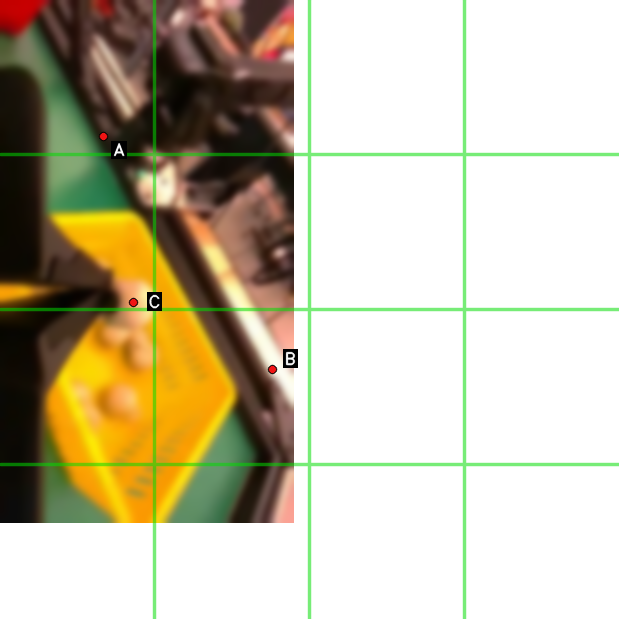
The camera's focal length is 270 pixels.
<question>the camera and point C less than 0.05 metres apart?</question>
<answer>no</answer>
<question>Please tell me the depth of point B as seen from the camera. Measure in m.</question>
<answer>0.341 metres</answer>
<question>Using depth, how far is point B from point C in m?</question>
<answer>0.320 metres</answer>
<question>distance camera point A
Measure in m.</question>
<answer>0.324 metres</answer>
